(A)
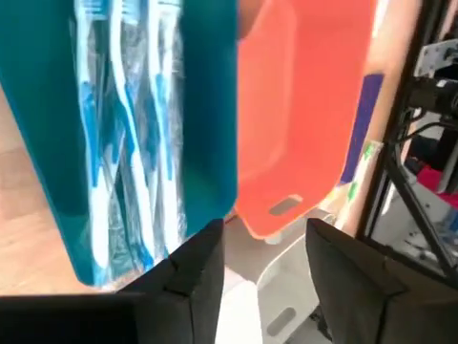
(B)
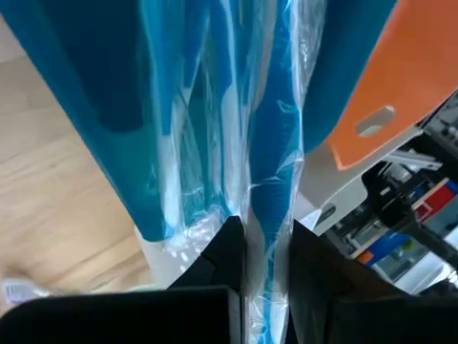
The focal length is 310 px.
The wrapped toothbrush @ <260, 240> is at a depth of eighty-five millimetres.
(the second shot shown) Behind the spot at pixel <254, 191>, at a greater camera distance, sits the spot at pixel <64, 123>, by sixty-nine millimetres.
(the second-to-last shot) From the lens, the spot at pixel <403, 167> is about six hundred eighteen millimetres away.
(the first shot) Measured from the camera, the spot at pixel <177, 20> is one hundred seventy-seven millimetres away.
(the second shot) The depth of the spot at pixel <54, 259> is two hundred forty-seven millimetres.
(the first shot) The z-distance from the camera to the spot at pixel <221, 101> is two hundred eleven millimetres.
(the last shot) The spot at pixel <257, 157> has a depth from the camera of eighty-three millimetres.
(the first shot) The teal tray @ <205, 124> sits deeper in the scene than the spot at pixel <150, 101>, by fifty-four millimetres.
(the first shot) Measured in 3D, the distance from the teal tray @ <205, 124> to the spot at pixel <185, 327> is one hundred eighty-three millimetres.
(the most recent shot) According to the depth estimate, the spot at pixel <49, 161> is one hundred sixty-six millimetres from the camera.
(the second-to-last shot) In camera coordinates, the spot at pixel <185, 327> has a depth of fifty-seven millimetres.
